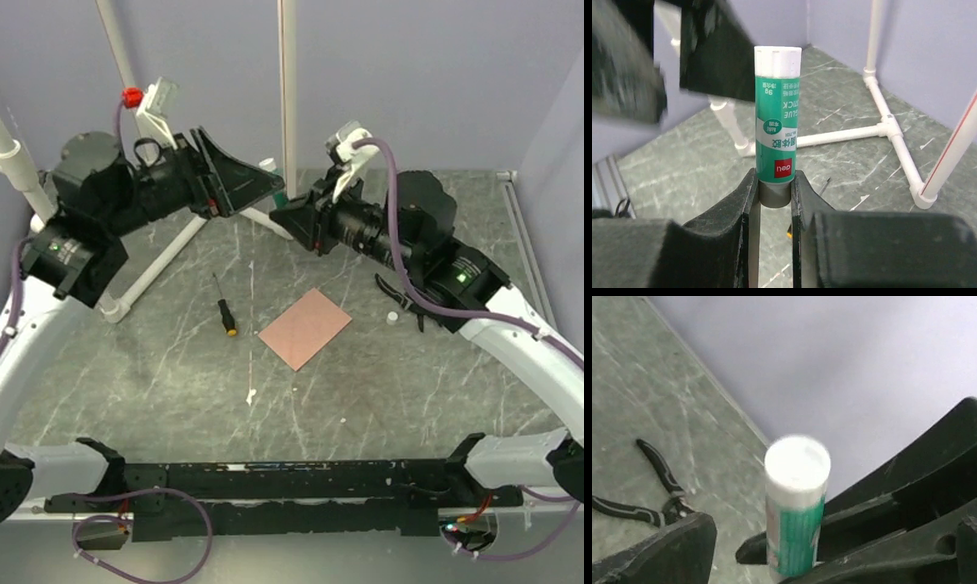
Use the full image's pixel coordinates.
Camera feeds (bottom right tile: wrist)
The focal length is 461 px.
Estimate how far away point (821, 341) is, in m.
0.79
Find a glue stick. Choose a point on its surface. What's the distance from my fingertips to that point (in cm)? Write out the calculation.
Where the fingertips would meet: pixel (834, 522), depth ≈ 14.9 cm
Glue stick: pixel (795, 508), depth ≈ 14.0 cm
Forward = object depth − fingertip depth = 14.0 − 14.9 = -0.9 cm
Right of the fingertips ≈ -1.1 cm
Down from the fingertips ≈ -0.5 cm
Distance = √(forward² + right² + down²) = √((-0.9)² + (-1.1)² + (-0.5)²) = 1.5 cm
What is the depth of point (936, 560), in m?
0.18
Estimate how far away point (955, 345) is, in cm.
71.4
